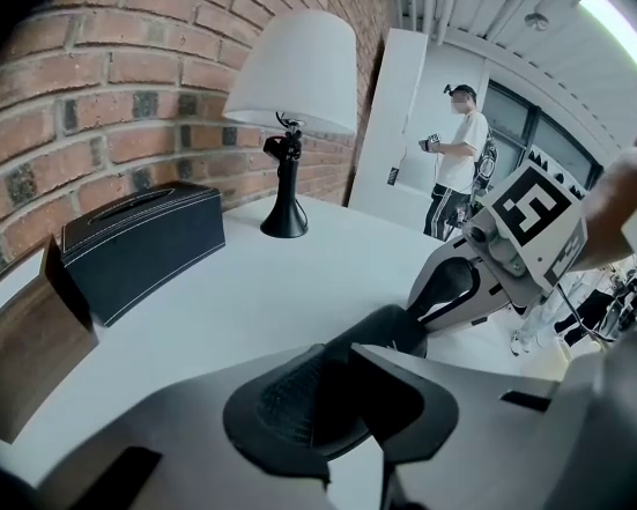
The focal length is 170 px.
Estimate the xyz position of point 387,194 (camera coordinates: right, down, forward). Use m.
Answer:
(0.526, -0.466, 1.243)

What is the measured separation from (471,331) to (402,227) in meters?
0.354

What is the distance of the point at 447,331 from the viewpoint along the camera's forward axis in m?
0.145

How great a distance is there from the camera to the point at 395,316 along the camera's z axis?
0.148m

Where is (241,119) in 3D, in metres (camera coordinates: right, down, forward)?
(-0.153, -0.260, 0.279)

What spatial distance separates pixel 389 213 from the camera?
1299 mm

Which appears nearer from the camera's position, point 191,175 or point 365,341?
point 365,341

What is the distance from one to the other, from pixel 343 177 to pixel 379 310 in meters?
1.241

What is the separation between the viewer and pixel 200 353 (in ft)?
0.457

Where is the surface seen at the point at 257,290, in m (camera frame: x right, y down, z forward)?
(-0.078, 0.045, 0.216)

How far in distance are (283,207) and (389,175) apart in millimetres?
1144

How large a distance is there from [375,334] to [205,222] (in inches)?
10.02

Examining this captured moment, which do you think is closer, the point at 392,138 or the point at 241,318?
the point at 241,318

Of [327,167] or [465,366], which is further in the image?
[327,167]

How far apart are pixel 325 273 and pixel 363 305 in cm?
7.6

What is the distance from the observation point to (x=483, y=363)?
146 mm

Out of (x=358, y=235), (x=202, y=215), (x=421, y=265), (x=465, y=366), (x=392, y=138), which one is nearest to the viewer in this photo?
(x=465, y=366)

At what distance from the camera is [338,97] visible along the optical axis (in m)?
0.186

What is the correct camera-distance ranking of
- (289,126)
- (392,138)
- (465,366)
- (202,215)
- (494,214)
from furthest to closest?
(392,138) > (289,126) > (202,215) > (465,366) > (494,214)

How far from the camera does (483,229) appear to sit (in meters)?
0.117

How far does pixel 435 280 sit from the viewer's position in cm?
17.1

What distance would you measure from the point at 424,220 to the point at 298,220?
1.230 metres

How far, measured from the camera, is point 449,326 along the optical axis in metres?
0.138
